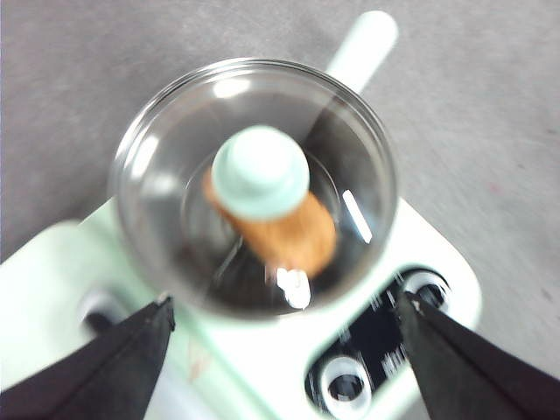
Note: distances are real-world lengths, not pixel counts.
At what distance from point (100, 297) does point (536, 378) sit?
0.21m

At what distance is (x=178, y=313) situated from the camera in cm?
27.9

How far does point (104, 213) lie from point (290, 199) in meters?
0.17

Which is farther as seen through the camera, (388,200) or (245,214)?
(388,200)

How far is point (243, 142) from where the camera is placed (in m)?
0.18

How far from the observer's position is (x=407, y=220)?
1.021 ft

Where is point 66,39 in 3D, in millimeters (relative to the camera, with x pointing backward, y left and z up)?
(-401, 221, 172)

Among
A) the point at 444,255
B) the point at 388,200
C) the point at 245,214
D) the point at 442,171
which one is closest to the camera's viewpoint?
the point at 245,214

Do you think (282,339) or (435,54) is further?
(435,54)

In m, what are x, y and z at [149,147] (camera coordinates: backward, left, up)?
(-0.234, 0.081, 0.037)

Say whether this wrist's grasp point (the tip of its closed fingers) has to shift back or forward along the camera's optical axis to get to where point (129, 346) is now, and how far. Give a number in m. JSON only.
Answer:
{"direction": "back", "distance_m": 0.029}

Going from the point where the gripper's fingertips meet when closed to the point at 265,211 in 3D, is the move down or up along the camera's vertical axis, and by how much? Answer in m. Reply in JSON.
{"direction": "up", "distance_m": 0.029}

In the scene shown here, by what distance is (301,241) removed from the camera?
22.3 cm

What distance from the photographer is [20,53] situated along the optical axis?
1.297ft

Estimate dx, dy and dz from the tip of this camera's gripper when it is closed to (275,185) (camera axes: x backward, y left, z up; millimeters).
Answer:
(-64, 6, 41)

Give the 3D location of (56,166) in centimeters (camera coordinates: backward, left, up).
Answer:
(-36.8, 21.2, 4.0)

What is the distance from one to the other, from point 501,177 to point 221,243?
11.30 inches

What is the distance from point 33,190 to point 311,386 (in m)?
0.30

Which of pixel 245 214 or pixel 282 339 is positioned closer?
pixel 245 214

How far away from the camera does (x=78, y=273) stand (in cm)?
25.8

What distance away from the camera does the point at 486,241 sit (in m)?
0.37

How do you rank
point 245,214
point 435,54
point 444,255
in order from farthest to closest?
1. point 435,54
2. point 444,255
3. point 245,214

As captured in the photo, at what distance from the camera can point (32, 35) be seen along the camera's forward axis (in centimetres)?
40.1

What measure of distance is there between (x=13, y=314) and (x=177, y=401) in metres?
0.12

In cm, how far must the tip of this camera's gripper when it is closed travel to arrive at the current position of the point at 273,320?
8.8

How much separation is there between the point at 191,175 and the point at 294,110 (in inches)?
3.21

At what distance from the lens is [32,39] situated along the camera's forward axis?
0.40 metres
